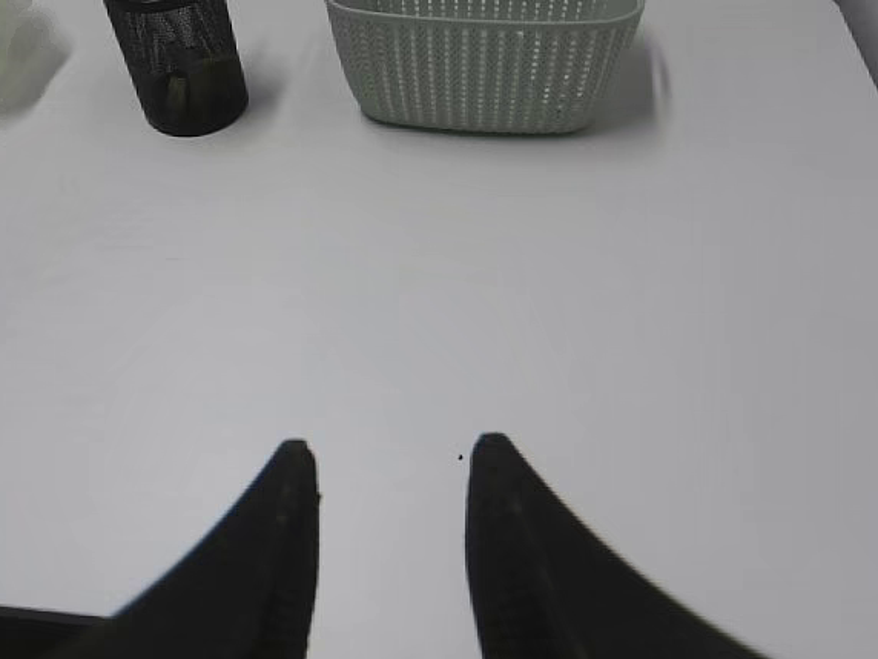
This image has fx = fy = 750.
**Question:** From this vantage point, how far off is the pen holder seen at (175, 42)?
**Answer:** 18.9 inches

**Question:** To point the jaws dead-on at the pen holder seen at (175, 42), how much should they move horizontally and vertically in the end effector's frame?
**Answer:** left 5.1 inches; up 1.8 inches

